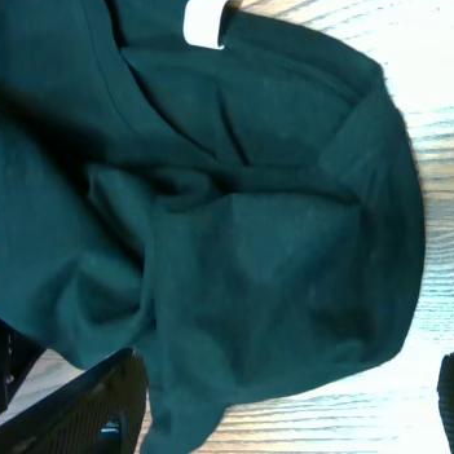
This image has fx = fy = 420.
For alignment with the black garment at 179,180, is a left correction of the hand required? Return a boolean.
True
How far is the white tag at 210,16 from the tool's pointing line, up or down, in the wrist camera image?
7.7cm up.
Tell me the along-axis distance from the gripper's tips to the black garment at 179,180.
17.1cm.
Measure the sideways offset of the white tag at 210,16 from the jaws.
4.5cm to the left.
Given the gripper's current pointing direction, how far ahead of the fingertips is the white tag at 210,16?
17.8cm.
